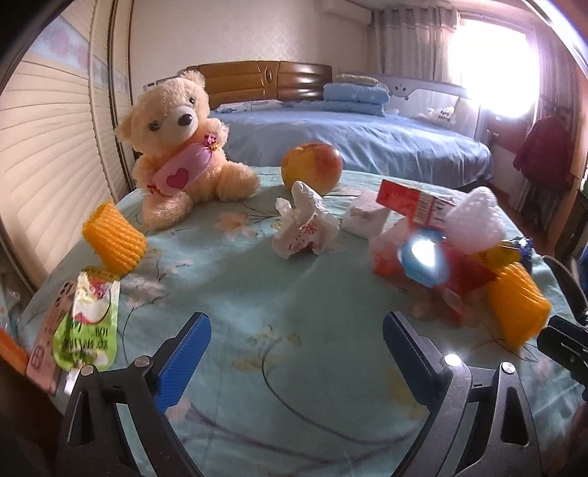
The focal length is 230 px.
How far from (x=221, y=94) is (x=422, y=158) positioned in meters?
2.01

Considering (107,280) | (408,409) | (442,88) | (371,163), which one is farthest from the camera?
(442,88)

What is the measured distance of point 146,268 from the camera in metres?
0.23

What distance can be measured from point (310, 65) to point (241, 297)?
9.924ft

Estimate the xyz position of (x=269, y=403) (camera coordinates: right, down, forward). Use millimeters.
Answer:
(-19, 104, 130)

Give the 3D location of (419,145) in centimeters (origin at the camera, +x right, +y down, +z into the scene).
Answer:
(45.0, -39.5, 68.4)

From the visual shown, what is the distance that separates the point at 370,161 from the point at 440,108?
5.237ft

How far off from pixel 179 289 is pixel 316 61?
3.18m

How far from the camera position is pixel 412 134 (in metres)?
0.73

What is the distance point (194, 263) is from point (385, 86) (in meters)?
2.25

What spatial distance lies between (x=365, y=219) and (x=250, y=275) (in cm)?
15.3

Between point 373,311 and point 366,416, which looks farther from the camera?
point 373,311

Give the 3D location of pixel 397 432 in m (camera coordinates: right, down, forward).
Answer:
(0.069, 0.126, 0.108)

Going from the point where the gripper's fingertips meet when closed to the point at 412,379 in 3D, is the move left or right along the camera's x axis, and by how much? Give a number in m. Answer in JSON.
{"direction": "right", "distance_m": 0.046}

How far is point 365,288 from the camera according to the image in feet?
0.70

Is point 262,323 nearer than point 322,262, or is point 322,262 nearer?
point 262,323

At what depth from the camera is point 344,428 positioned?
115mm

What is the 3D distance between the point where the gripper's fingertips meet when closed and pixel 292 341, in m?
0.05

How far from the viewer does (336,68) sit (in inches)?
91.31

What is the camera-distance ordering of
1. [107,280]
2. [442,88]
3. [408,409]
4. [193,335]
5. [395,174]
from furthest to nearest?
[442,88] → [395,174] → [107,280] → [408,409] → [193,335]

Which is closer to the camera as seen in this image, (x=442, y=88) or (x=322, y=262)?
(x=322, y=262)

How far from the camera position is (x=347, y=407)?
127 millimetres

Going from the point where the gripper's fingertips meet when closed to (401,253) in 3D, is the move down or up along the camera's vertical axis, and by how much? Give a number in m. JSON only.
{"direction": "up", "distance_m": 0.033}

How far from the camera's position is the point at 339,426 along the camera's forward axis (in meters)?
0.12

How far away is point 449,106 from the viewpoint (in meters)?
1.23

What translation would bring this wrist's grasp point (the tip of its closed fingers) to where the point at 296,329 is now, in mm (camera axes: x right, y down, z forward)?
(-1, 29, 49)

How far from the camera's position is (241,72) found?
1.72 metres
